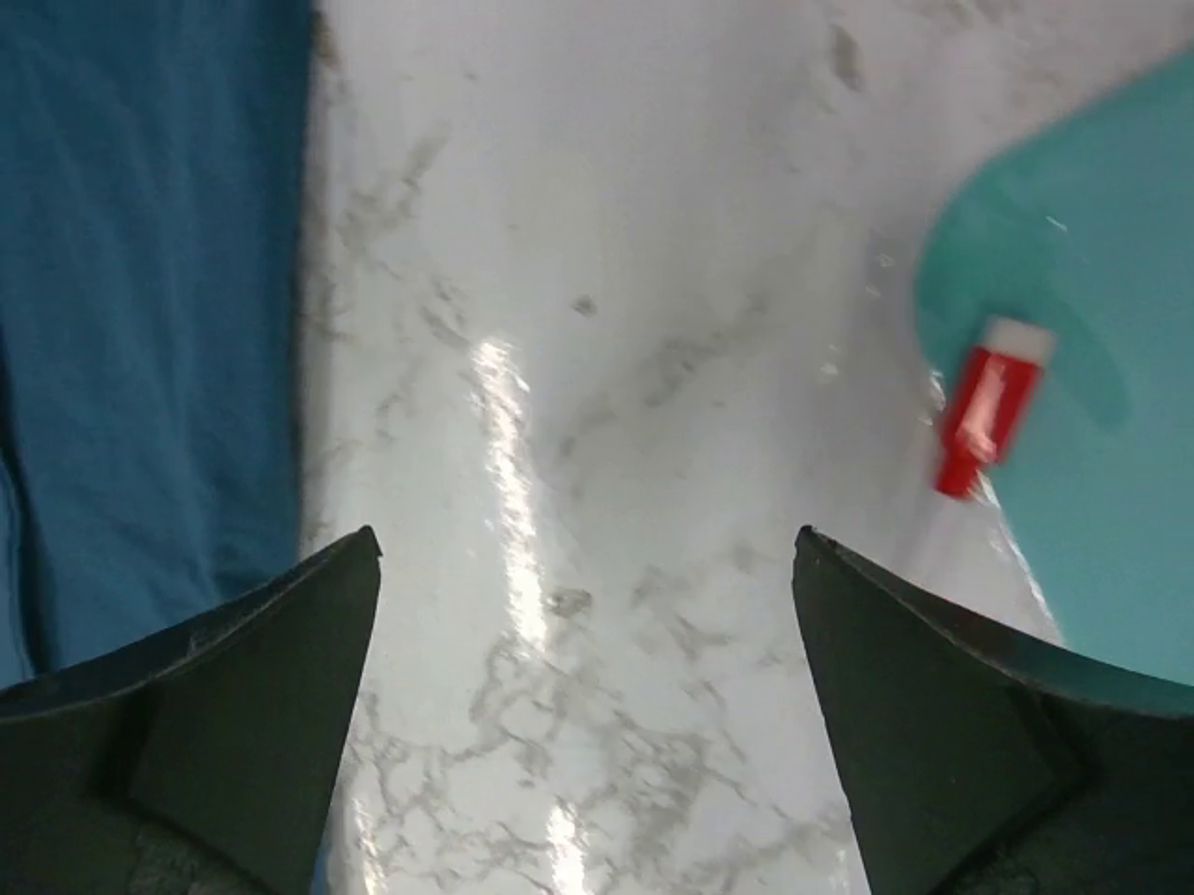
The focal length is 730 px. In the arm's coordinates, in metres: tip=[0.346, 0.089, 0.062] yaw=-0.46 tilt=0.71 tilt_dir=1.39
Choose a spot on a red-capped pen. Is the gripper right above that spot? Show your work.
Red-capped pen: at (989, 401)
Going straight down, the gripper lands at: (627, 493)
Error right in the picture: about 0.084 m
Error up in the picture: about 0.027 m
Picture right, in the arm's axes = (cos(yaw), sin(yaw)) = (cos(-0.46), sin(-0.46)) = (0.896, -0.444)
Picture up, in the arm's axes = (-sin(yaw), cos(yaw)) = (0.444, 0.896)
Move = error right * picture right + error up * picture up = 0.084 * (0.896, -0.444) + 0.027 * (0.444, 0.896) = (0.087, -0.013) m
Target = tip + move = (0.346, 0.089) + (0.087, -0.013) = (0.433, 0.076) m
Distance to move = sqrt(0.087^2 + (-0.013)^2) = 0.088 m
Lined up (within 0.02 m)? 0.088 >= 0.02, so no
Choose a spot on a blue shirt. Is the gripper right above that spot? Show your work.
Blue shirt: at (150, 280)
Going straight down, the gripper lands at: (627, 493)
Error right in the picture: about -0.134 m
Error up in the picture: about 0.058 m
Picture right, in the arm's axes = (cos(yaw), sin(yaw)) = (cos(-0.46), sin(-0.46)) = (0.896, -0.444)
Picture up, in the arm's axes = (-sin(yaw), cos(yaw)) = (0.444, 0.896)
Move = error right * picture right + error up * picture up = -0.134 * (0.896, -0.444) + 0.058 * (0.444, 0.896) = (-0.094, 0.111) m
Target = tip + move = (0.346, 0.089) + (-0.094, 0.111) = (0.252, 0.200) m
Distance to move = sqrt((-0.094)^2 + 0.111^2) = 0.145 m
Lined up (within 0.02 m)? 0.145 >= 0.02, so no
